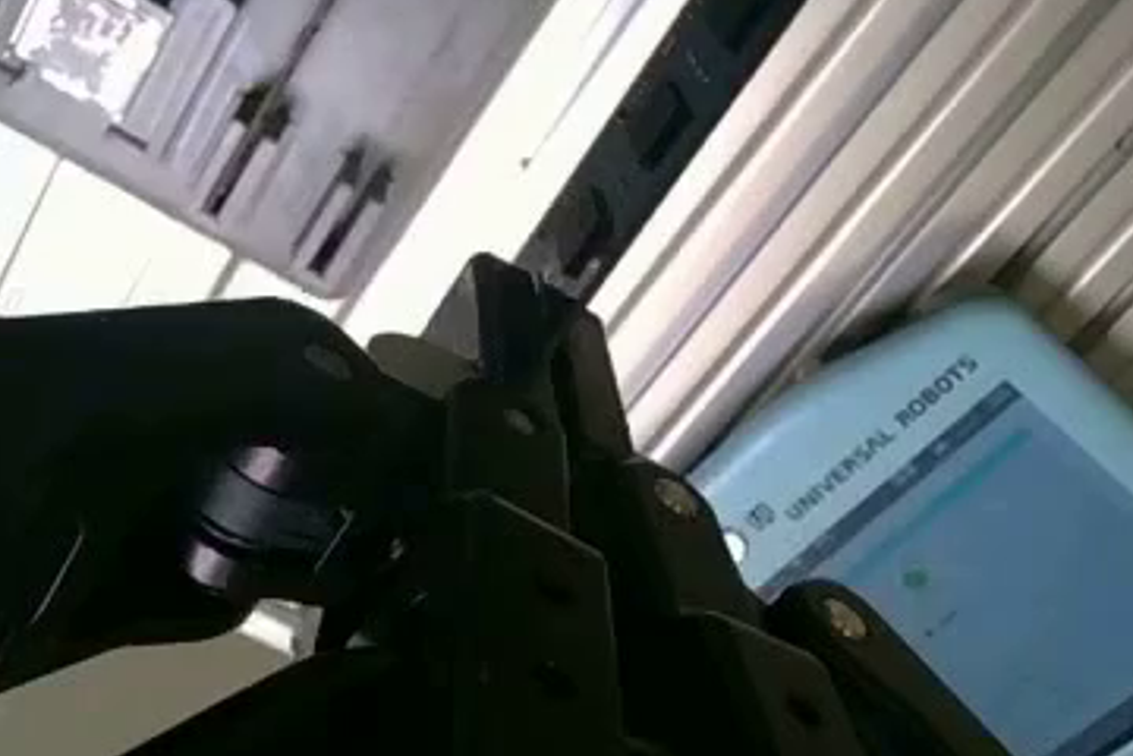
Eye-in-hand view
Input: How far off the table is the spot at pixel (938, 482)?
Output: 3.4 cm
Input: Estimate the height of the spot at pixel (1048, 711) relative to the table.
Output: 3.8 cm
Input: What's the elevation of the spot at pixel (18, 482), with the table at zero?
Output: 30.5 cm
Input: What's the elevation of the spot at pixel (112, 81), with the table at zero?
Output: 1.6 cm
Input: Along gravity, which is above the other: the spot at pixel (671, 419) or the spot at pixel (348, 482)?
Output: the spot at pixel (348, 482)
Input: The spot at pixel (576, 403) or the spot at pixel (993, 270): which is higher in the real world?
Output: the spot at pixel (576, 403)
